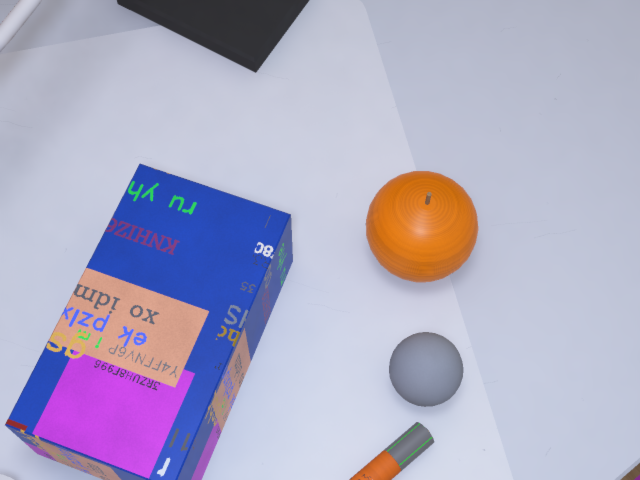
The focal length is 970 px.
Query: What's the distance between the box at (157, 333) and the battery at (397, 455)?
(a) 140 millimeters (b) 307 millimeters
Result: a
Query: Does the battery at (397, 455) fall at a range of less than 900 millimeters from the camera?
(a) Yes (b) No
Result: a
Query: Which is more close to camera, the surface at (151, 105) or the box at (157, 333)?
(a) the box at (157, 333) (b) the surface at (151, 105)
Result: a
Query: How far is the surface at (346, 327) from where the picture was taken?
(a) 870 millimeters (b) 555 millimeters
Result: b
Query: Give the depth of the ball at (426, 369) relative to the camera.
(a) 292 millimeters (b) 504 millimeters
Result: b
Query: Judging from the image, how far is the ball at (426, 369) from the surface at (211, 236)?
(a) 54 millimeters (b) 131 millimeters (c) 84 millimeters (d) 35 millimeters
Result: b
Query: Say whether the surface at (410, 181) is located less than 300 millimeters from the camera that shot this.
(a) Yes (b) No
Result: b
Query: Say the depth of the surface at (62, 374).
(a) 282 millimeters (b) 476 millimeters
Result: b
